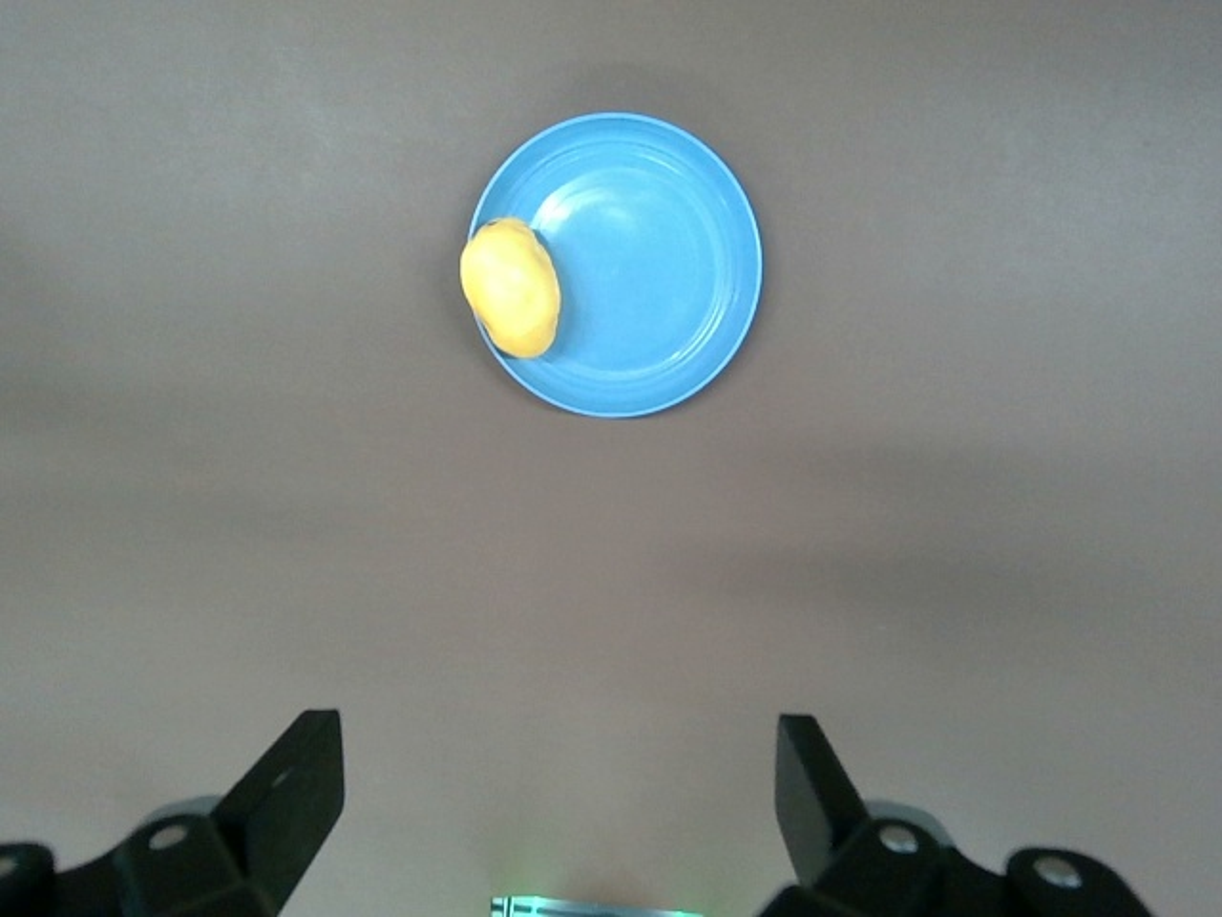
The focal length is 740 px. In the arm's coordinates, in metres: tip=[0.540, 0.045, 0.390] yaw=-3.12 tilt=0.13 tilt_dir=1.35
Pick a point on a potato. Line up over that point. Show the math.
Potato: pixel (510, 287)
Where the gripper would land: (610, 418)
Error right in the image ≈ -0.060 m
Error up in the image ≈ 0.094 m
Image right, in the arm's axes = (cos(yaw), sin(yaw)) = (cos(-3.12), sin(-3.12)) = (-1.000, -0.022)
Image up, in the arm's axes = (-sin(yaw), cos(yaw)) = (0.022, -1.000)
Move = error right · image right + error up · image up = -0.060 · (-1.000, -0.022) + 0.094 · (0.022, -1.000) = (0.062, -0.093) m
Target = tip + move = (0.540, 0.045) + (0.062, -0.093) = (0.602, -0.048) m
Length of the move = √(0.062² + (-0.093)²) = 0.112 m
Lined up before moving (within 0.02 m)? 0.112 ≥ 0.02, so no
